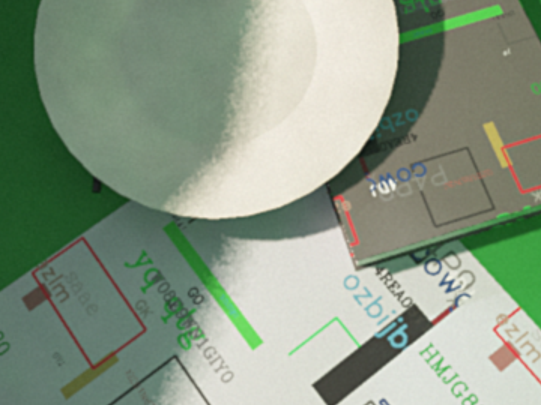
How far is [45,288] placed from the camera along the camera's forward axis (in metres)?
0.403

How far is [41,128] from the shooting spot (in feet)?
1.426

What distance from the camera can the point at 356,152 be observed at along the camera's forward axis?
384 millimetres

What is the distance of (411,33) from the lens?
0.418m

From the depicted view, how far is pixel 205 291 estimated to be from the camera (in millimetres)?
396

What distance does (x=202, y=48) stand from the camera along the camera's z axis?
16.11 inches

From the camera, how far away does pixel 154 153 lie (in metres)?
0.395

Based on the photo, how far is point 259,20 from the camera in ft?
1.349
